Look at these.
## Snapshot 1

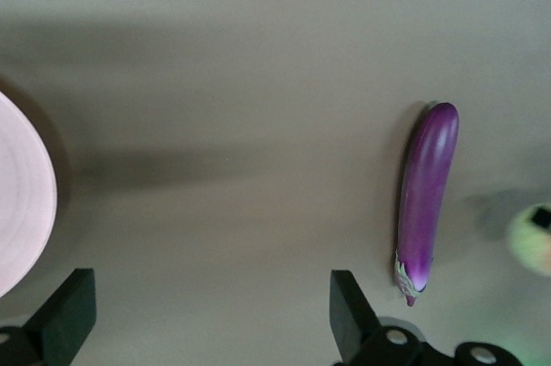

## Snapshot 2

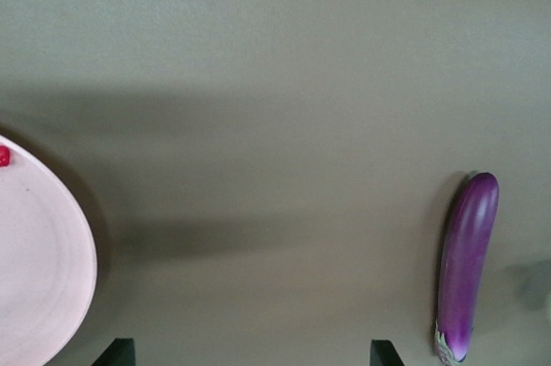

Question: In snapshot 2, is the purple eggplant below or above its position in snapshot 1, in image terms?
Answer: below

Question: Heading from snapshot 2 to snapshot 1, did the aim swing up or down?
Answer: down

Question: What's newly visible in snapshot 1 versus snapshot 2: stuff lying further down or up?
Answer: down

